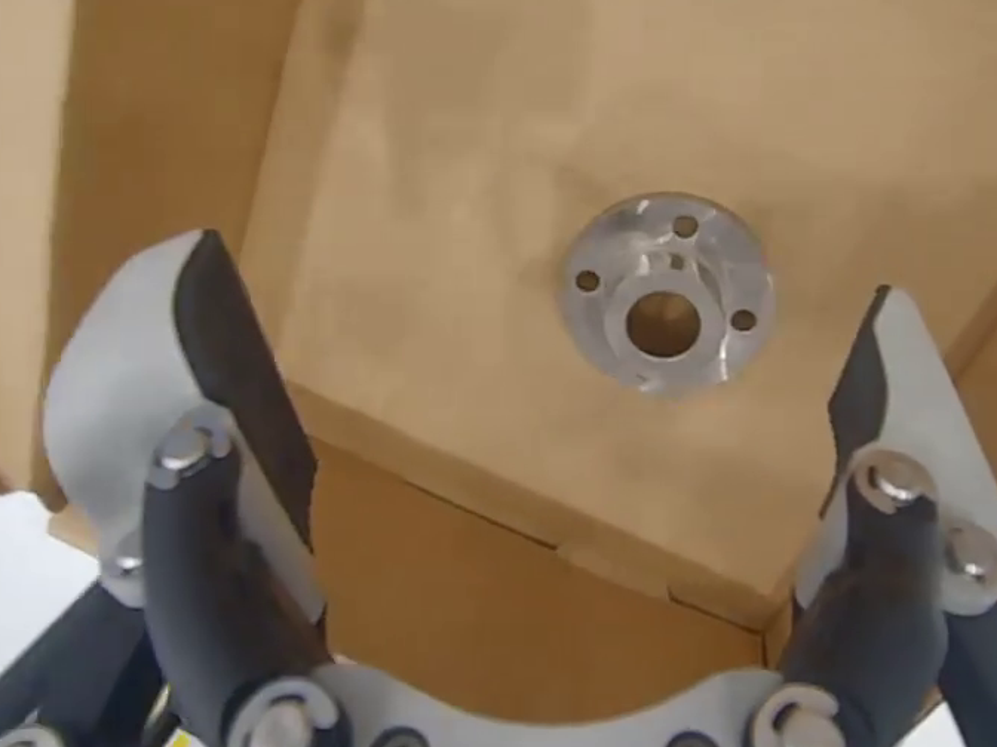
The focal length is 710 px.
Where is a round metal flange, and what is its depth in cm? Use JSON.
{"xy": [662, 313], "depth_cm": 19.6}
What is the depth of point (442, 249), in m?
0.209
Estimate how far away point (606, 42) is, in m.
0.179
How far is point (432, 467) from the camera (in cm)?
23.3
